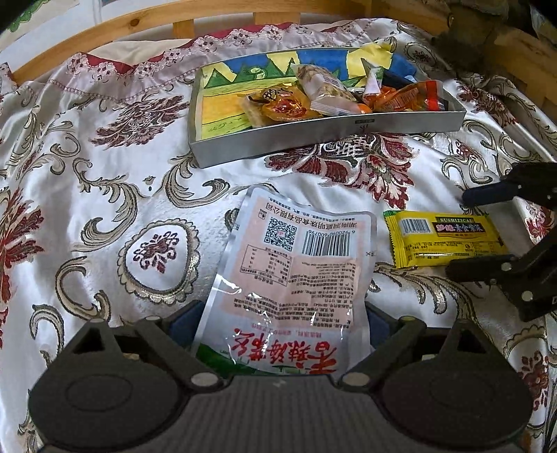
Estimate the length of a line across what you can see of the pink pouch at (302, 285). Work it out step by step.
True span ≈ 8.7 cm
Edge pixels: (217, 270), (364, 297)
Span in pixels = √((364 − 217)² + (297 − 270)²) = 149 px
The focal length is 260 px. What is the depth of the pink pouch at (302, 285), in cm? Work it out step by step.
Depth = focal length × true span ÷ span in pixels = 260 × 8.7 ÷ 149 = 15.2 cm
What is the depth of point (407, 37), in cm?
33.5
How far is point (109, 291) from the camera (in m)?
0.14
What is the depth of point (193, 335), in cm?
12.2
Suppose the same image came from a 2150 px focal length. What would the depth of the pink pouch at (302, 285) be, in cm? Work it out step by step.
Depth = focal length × true span ÷ span in pixels = 2150 × 8.7 ÷ 149 = 125.5 cm
